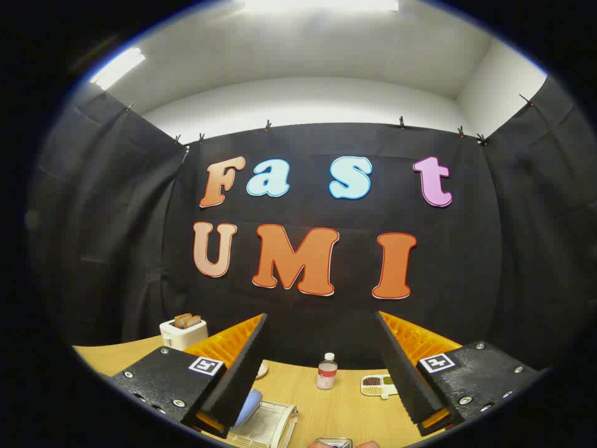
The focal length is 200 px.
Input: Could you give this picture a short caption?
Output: A gripper's view of a wooden table in front of a black curtain decorated with colourful letters.
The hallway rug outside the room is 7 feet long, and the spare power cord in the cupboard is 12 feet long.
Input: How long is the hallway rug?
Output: 7 feet
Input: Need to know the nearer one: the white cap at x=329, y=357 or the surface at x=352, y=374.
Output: the white cap at x=329, y=357
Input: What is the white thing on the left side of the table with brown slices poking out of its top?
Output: A toaster
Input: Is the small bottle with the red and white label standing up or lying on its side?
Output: Standing upright
